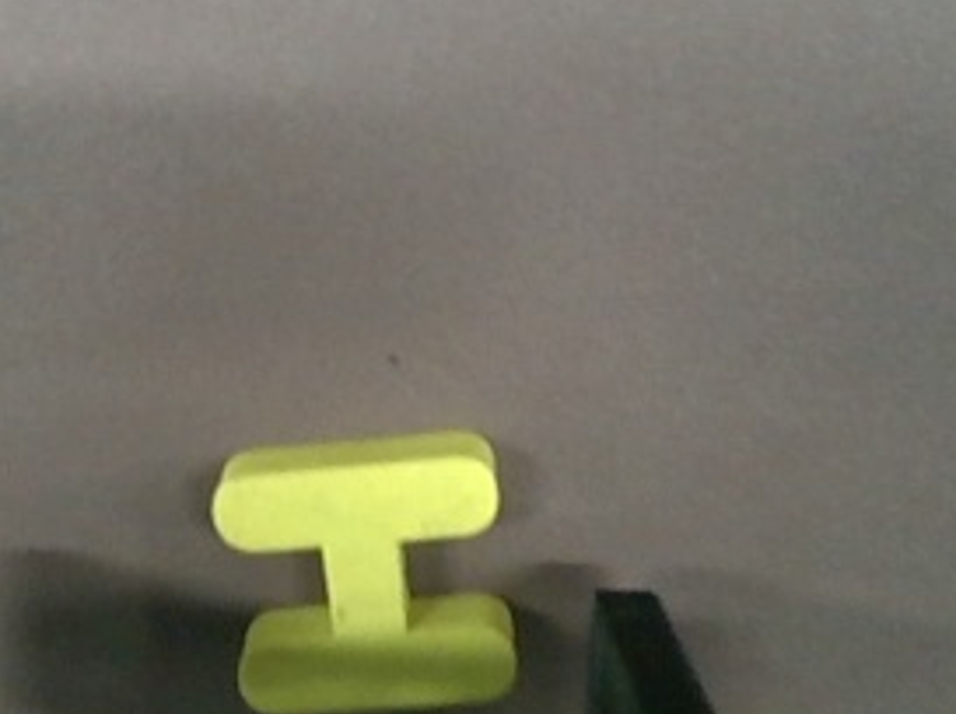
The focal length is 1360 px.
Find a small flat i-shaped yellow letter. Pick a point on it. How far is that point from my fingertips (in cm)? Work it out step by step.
Where the fingertips would meet: pixel (262, 674), depth ≈ 16.4 cm
Small flat i-shaped yellow letter: pixel (362, 575), depth ≈ 15.1 cm
Ahead = object depth - fingertip depth = 15.1 - 16.4 = -1.3 cm
Right of the fingertips ≈ 1.2 cm
Down from the fingertips ≈ -1.6 cm
Total distance = √(ahead² + right² + down²) = √((-1.3)² + 1.2² + (-1.6)²) = 2.4 cm
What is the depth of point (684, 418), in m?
0.153
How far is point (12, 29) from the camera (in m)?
0.150
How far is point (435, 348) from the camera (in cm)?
15.3
